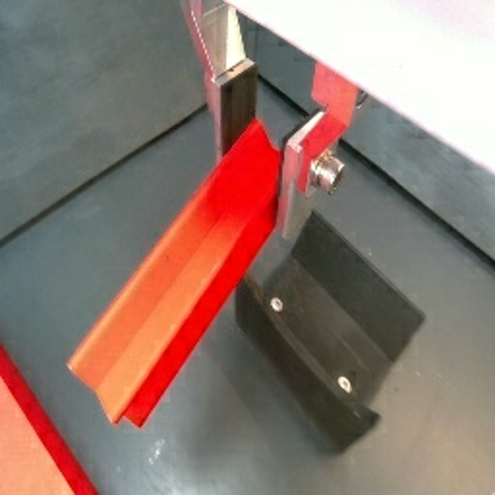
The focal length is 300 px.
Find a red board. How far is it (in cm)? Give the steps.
Position in the image: (134, 350)
Opposite edges: (153, 248), (224, 299)
Span in pixels = √((224 − 153)² + (299 − 248)²) = 87 px
True span ≈ 3.5 cm
Distance from the camera = focal length × true span ÷ span in pixels = 300 × 3.5 ÷ 87 = 12.1 cm
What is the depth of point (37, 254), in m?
0.31
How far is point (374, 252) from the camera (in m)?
0.32
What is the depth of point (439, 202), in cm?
33.0
